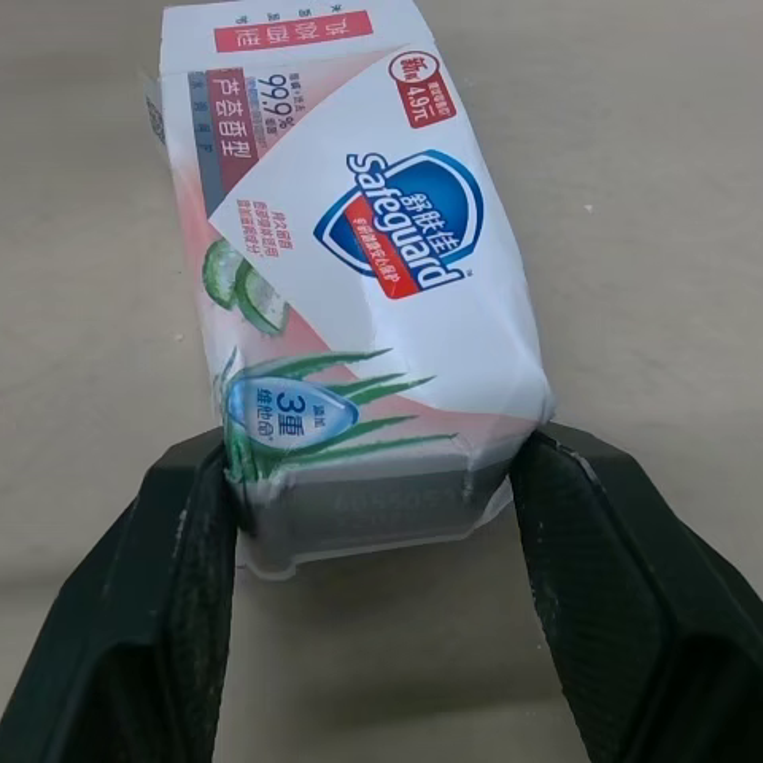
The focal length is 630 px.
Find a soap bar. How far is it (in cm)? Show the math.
Location: (369, 326)
Endpoints: (197, 297), (514, 238)
Size in pixels = √((514 − 197)² + (297 − 238)²) = 322 px
Physical size ≈ 5.2 cm
Depth = focal length × physical size ÷ size in pixels = 630 × 5.2 ÷ 322 = 10.2 cm
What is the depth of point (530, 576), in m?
0.10
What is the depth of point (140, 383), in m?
0.13
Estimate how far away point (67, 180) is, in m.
0.16
